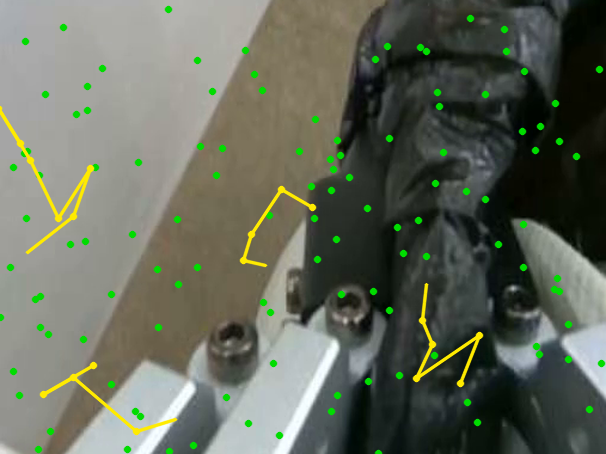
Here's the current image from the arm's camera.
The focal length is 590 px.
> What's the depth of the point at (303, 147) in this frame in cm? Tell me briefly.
I'd say 59.2 centimetres.
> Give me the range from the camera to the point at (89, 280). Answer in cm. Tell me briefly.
The depth is 41.6 centimetres.
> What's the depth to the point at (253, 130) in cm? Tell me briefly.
The depth is 58.0 centimetres.
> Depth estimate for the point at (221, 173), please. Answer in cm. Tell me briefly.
It's 55.8 centimetres away.
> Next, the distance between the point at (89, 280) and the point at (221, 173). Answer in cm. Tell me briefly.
roughly 17.2 centimetres
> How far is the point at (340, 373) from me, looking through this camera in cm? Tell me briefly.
Roughly 9.1 centimetres from the viewpoint.
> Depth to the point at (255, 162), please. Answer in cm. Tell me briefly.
That's 57.0 centimetres.
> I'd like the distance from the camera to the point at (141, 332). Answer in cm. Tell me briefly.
It's about 49.7 centimetres away.
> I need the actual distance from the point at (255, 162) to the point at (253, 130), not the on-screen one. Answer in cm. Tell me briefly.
Close to 2.7 centimetres.
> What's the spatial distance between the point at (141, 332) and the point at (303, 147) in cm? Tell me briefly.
20.5 centimetres or so.
